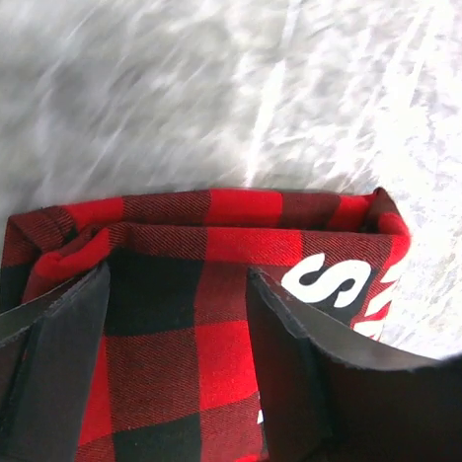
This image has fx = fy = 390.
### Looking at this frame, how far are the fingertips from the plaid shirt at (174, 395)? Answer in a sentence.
The gap from the gripper tips to the plaid shirt is around 62 mm.

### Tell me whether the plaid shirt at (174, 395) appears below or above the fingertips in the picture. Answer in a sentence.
In the picture, the plaid shirt at (174, 395) is below the fingertips.

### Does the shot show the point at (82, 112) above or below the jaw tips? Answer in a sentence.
In the shot, the point at (82, 112) is above the jaw tips.

